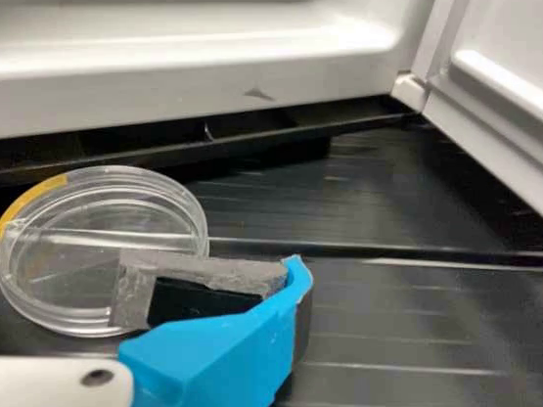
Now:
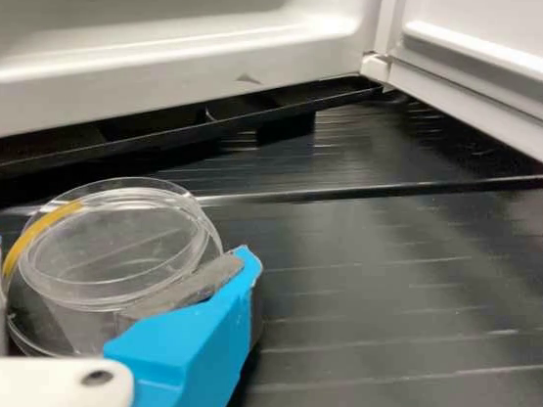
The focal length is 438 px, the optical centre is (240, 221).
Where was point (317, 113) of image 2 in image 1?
[335, 136]
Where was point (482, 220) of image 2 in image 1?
[514, 312]
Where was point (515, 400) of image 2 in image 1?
out of view
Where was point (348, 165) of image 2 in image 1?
[363, 210]
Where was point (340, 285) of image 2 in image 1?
[335, 392]
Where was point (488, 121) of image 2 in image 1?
[539, 194]
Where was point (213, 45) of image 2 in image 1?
[221, 51]
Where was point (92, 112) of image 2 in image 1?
[68, 121]
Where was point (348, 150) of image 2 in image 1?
[365, 188]
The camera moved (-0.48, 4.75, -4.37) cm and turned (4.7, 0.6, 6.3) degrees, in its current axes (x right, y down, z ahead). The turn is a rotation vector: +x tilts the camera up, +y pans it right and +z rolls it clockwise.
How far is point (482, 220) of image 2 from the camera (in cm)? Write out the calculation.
Match in image 1: (514, 312)
Lens distortion: small
Corrected for the turn = (514, 312) rotated by (-4.7, -0.6, -6.3) degrees = (523, 318)
Shift in y = 318 - 220 = 98 px
Pixels from centre = 318 - 221 = 97 px
Depth = (focal length * move down - pixels from centre * move ahead) / shift = (438 * 4.75 - 97 * (-4.37)) / 98 = (2080.5 - (-423.89)) / 98 = 2504.39 / 98 = 25.6 cm
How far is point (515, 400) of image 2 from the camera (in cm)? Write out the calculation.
Match in image 1: out of view, so can't triangulate
Depth: about 16.2 cm
